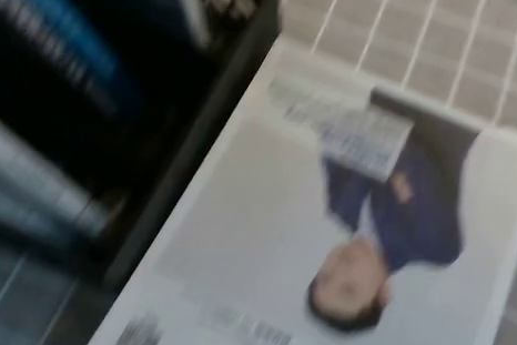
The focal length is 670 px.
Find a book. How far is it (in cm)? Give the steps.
Pixel: (320, 290)
Edges: (172, 212), (493, 340)
Span in pixels = √((493 - 172)² + (340 - 212)²) = 346 px
Real span ≈ 23.0 cm
Distance from the camera = focal length · real span / span in pixels = 670 · 23.0 / 346 = 44.5 cm
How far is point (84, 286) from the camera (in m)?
0.477
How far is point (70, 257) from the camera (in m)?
0.409
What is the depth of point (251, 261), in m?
0.445
